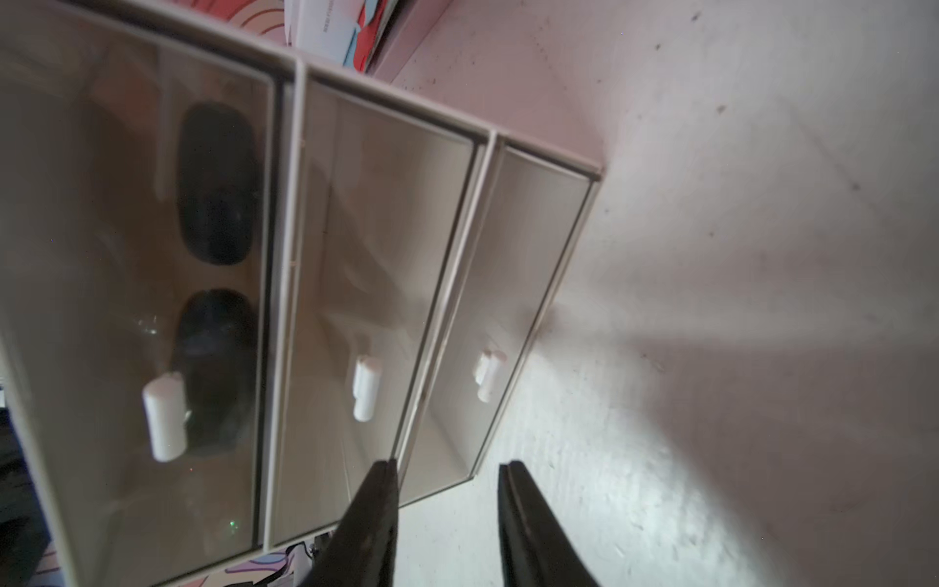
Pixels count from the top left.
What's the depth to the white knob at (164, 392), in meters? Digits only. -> 0.08
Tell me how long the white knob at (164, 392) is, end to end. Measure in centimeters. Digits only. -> 2
